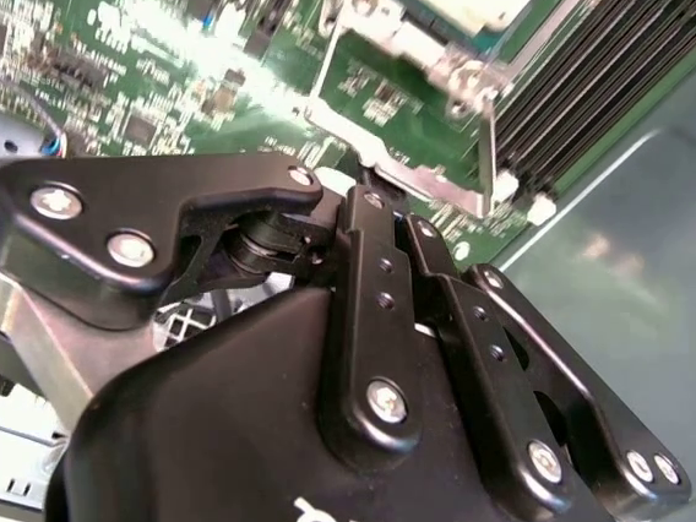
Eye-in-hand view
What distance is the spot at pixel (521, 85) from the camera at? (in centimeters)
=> Roughly 18.2cm
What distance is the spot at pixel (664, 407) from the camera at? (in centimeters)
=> Roughly 28.0cm
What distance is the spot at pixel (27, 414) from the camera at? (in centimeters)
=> Roughly 18.1cm
